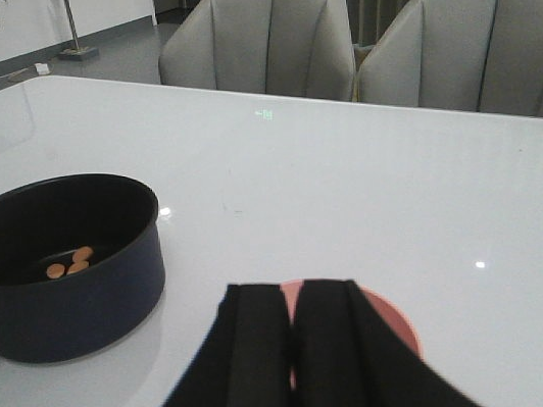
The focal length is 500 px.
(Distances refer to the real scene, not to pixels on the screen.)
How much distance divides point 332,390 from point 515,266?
46.1cm

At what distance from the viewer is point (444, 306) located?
1.457ft

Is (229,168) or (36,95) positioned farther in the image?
(36,95)

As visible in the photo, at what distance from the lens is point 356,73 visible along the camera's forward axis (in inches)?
42.19

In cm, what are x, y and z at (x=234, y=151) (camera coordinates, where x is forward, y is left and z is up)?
(74.5, 5.5, 7.8)

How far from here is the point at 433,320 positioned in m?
0.43

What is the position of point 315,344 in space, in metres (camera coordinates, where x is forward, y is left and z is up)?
(0.095, -0.008, -0.026)

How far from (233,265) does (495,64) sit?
2.689 ft

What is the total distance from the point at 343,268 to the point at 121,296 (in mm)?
210

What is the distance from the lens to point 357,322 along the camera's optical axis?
0.10 meters

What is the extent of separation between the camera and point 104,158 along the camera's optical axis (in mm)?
743

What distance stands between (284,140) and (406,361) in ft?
2.28

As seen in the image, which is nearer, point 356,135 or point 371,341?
point 371,341

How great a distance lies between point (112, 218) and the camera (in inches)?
20.63

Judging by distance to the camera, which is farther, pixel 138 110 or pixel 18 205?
pixel 138 110

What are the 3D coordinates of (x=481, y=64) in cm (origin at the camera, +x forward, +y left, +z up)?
(106.4, -44.9, 29.7)

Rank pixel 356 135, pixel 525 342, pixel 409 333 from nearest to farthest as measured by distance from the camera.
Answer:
pixel 409 333 < pixel 525 342 < pixel 356 135

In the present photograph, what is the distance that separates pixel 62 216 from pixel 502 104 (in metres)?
0.91

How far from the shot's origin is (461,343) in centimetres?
40.8

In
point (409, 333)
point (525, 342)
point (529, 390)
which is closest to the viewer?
point (409, 333)

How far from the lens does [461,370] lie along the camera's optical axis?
1.263 feet

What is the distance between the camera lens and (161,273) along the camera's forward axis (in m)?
0.47

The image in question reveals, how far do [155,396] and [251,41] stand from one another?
1015 millimetres
